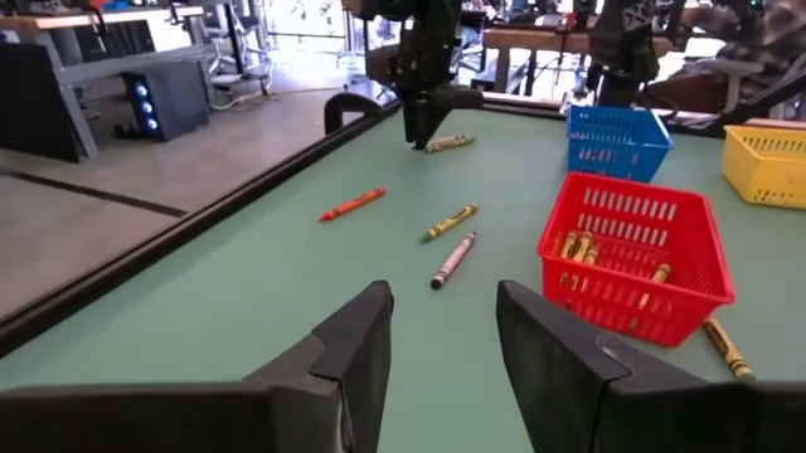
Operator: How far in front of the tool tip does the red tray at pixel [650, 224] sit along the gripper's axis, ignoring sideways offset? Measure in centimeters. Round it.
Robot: about 25 centimeters
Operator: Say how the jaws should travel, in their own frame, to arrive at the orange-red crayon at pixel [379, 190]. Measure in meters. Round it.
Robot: 0.04 meters to the left, 0.06 meters down, 0.37 meters forward
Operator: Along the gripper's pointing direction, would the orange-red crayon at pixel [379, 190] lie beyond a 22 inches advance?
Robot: no
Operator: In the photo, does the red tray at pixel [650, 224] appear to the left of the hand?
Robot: no
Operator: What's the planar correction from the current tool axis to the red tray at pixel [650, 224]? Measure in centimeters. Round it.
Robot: 21 centimeters to the right, 6 centimeters down
